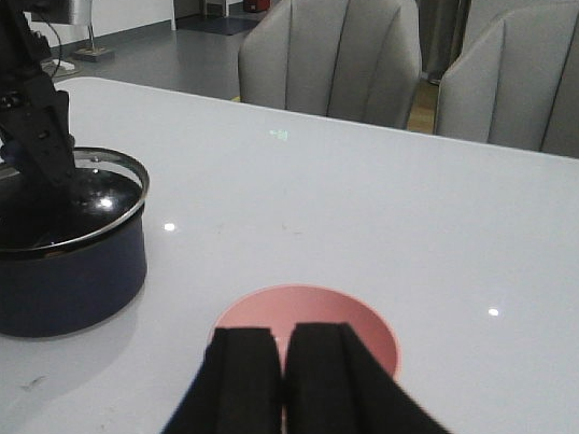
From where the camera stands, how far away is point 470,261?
57.6cm

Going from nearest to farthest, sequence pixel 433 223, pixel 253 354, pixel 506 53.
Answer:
pixel 253 354 → pixel 433 223 → pixel 506 53

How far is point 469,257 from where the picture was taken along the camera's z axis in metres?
0.582

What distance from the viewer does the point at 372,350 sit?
0.396m

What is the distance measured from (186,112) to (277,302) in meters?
0.620

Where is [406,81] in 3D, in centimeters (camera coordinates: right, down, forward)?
(27.1, -31.5, 125.1)

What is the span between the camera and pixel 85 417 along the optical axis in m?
0.380

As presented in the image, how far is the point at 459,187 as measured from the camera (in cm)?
72.7

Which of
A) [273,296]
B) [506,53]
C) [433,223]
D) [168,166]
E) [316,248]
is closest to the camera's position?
[273,296]

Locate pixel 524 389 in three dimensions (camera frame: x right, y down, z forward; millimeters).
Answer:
(183, 134, 423)

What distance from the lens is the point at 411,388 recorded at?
1.371ft

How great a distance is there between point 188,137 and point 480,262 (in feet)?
1.629

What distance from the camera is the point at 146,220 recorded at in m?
0.624

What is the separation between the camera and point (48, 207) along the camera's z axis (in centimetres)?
44.8

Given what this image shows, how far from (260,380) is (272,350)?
1.1 centimetres

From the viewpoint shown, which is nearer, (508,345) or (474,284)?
(508,345)

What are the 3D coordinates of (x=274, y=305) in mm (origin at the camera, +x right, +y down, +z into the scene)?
(-12, 71, 424)

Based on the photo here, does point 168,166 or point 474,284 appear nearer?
point 474,284

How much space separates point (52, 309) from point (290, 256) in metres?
0.242

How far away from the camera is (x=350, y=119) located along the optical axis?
4.645ft

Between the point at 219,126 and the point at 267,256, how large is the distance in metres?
0.400

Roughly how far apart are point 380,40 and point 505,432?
1.110 meters
